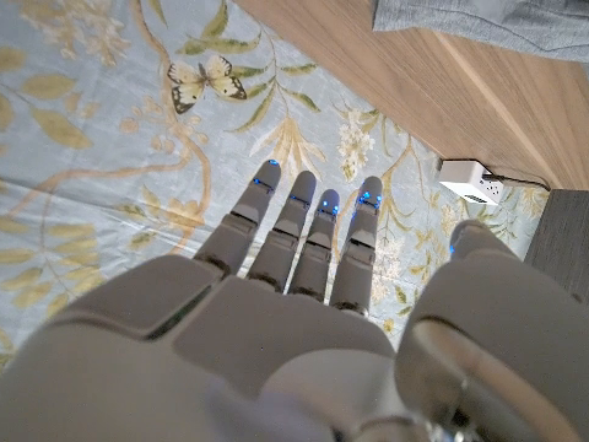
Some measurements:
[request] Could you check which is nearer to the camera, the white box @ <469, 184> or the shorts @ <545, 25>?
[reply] Closer: the shorts
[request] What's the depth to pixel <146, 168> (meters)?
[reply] I'd say 0.318 m.
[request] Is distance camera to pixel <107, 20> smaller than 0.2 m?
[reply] no
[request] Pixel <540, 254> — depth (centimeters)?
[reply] Close to 133.8 cm.
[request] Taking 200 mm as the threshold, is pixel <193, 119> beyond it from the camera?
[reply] yes
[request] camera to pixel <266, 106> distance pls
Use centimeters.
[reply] About 36.7 cm from the camera.
